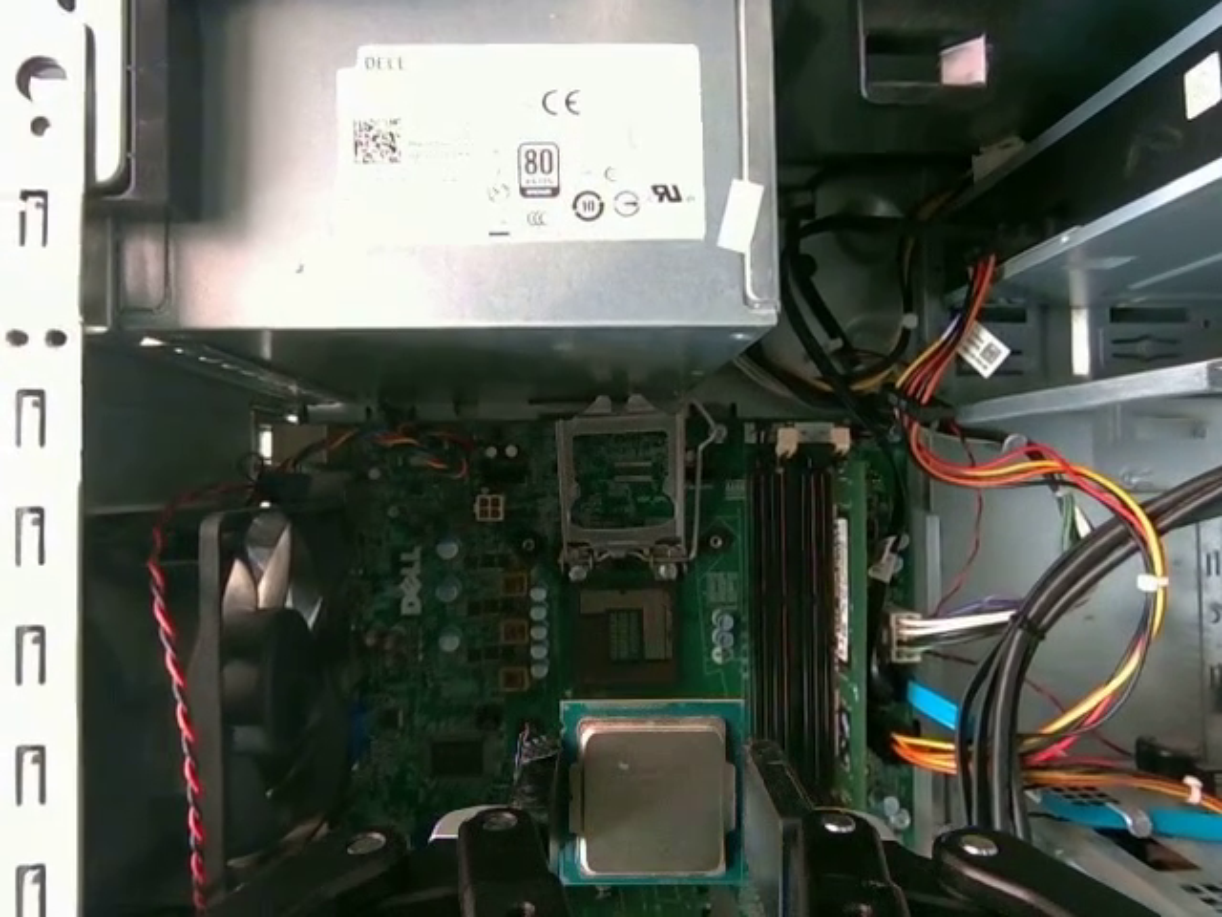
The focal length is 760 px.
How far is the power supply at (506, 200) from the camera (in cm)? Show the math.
Actual size ~ 12.2 cm
Edges: (201, 200), (770, 200)
Size in the image = 770 - 201 = 569 px
Depth = focal length * actual size / size in the image = 760 * 12.2 / 569 = 16.3 cm
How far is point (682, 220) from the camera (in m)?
0.164
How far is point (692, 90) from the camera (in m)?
0.164
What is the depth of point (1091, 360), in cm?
32.2
